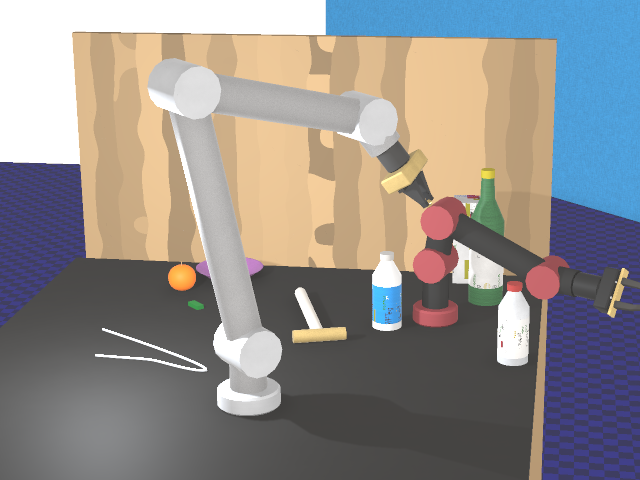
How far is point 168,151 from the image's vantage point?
11.659 feet

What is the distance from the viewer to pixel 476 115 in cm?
339.7

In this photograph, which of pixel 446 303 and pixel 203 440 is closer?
pixel 203 440

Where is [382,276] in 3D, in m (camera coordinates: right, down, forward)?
(0.131, 0.076, 3.019)

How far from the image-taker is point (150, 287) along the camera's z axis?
3340mm

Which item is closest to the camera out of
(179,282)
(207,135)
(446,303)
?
(207,135)

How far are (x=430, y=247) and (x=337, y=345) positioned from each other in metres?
0.288

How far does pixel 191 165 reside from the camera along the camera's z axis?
2480 millimetres

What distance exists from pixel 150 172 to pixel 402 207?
24.85 inches

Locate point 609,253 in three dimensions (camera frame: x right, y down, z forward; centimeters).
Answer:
(125.2, 5.8, 624.8)

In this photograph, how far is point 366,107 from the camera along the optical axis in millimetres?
2698

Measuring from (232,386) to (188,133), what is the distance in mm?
499

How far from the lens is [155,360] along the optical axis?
2894mm

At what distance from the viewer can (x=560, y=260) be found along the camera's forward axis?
119.87 inches

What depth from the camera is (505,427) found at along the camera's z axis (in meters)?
2.576

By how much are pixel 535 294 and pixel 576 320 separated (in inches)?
98.53

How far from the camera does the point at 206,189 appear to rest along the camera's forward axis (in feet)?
8.184

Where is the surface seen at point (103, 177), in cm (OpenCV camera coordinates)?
(-54.0, -15.6, 360.3)

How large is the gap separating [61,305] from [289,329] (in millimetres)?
540

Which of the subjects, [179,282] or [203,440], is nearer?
[203,440]

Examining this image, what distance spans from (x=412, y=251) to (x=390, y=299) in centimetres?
50.9

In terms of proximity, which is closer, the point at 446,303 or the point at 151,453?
the point at 151,453

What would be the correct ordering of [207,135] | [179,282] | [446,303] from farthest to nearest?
[179,282], [446,303], [207,135]
